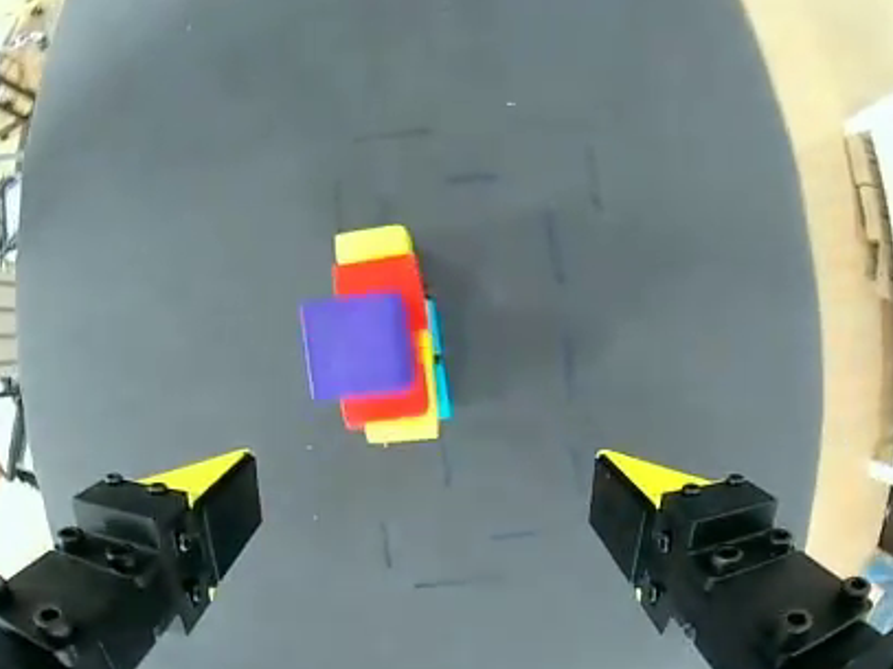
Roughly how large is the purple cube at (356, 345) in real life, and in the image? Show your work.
Real size ≈ 3.3 cm
Endpoints: (307, 353), (411, 337)
Apparent size = √((411 − 307)² + (353 − 337)²) = 105 px
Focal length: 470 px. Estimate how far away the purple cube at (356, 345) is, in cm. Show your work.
Depth = focal length × real size / apparent size = 470 × 3.3 / 105 = 14.8 cm
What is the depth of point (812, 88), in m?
0.288
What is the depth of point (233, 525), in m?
0.094
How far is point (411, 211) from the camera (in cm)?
28.6
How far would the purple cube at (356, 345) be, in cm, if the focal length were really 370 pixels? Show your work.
Depth = focal length × real size / apparent size = 370 × 3.3 / 105 = 11.6 cm
